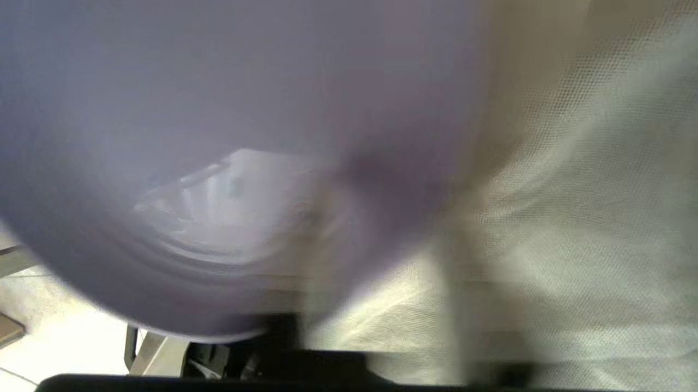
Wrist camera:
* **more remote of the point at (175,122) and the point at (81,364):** the point at (81,364)
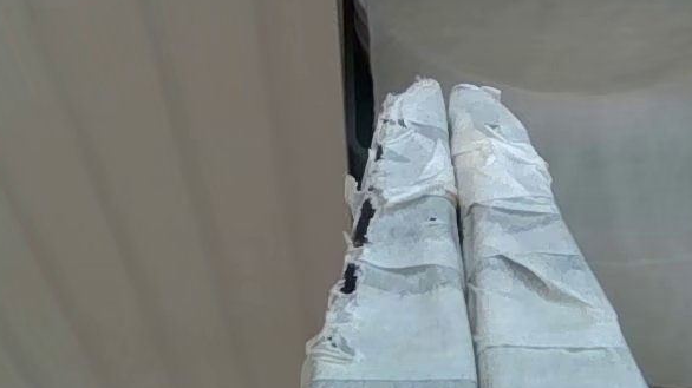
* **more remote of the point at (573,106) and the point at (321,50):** the point at (573,106)
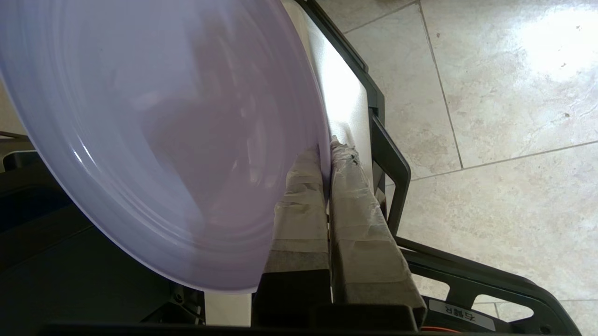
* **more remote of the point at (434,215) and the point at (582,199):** the point at (434,215)
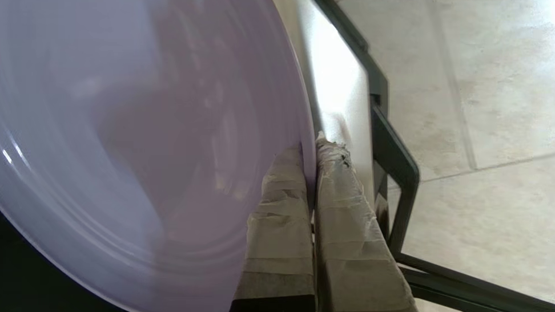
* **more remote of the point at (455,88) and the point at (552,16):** the point at (455,88)
